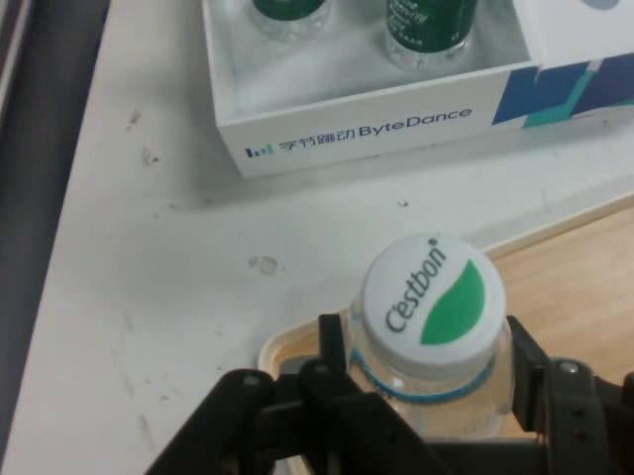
3D dist the point at [332, 415] to the box seen at [368, 129]:
31 centimeters
the point at [59, 326]–the point at [255, 178] distance:
17 centimeters
more distant of the point at [525, 453] / the box seen at [368, 129]:
the box seen at [368, 129]
